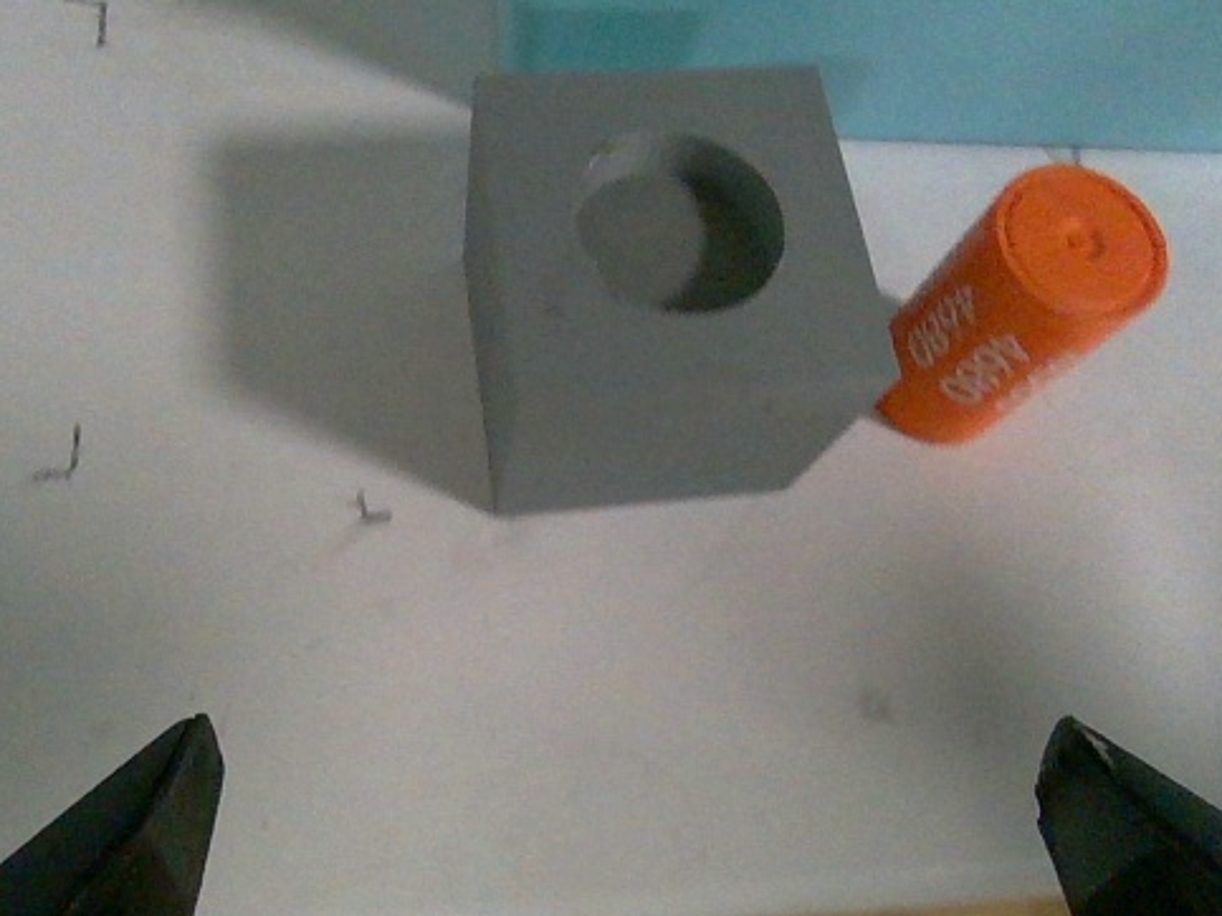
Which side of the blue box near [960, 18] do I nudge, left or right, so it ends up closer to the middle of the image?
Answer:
Right
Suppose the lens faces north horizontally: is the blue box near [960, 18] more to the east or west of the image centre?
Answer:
East
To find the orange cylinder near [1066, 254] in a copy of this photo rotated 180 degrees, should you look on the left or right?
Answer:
Left
